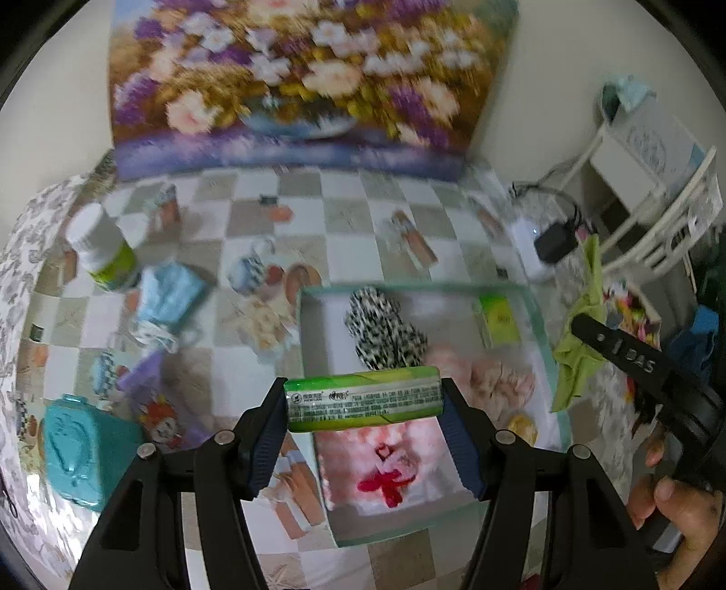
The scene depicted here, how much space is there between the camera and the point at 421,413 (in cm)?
10.4

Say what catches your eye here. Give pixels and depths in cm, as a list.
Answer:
- leopard-print pouch [386,336]: 25.2 cm
- open box [543,346]: 30.8 cm
- tabletop [254,213]: 32.3 cm
- green tissue pack [363,405]: 10.3 cm

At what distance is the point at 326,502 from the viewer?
179 mm

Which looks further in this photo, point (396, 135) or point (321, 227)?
point (396, 135)

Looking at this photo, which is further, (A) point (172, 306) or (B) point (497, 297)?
(B) point (497, 297)

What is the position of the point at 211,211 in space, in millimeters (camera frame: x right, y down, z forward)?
(-197, -132, 311)

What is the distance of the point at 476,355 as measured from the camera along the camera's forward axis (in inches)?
11.83

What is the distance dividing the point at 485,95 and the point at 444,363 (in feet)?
1.392

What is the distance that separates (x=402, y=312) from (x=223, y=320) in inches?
7.47

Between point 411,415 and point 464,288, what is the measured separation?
0.241 meters

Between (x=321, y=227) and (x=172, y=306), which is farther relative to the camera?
(x=321, y=227)

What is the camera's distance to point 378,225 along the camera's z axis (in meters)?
0.354

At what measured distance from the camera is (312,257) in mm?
312

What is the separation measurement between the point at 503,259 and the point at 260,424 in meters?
0.419

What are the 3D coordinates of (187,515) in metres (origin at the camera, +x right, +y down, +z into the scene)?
(-0.159, 0.186, 0.165)

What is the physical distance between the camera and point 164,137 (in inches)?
10.96

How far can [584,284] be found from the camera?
44.3 cm

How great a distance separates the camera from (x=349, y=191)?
37.4cm
